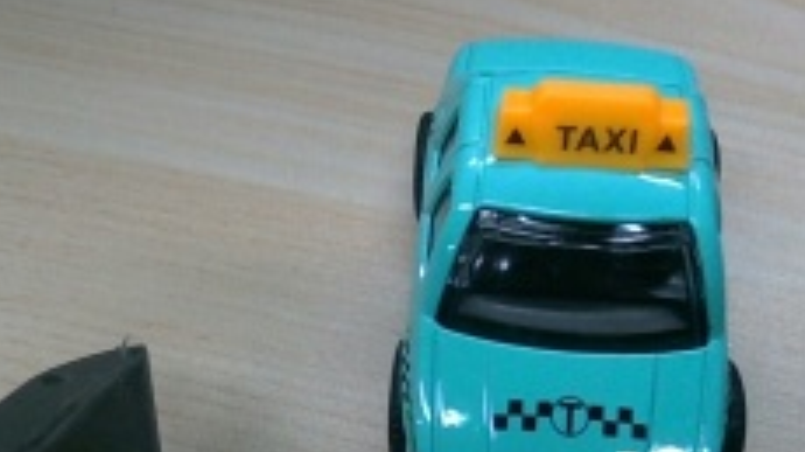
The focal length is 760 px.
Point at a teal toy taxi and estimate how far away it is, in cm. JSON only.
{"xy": [568, 397], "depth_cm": 8.0}
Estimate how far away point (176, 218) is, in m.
0.120
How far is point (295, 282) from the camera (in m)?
0.114
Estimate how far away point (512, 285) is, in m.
0.082
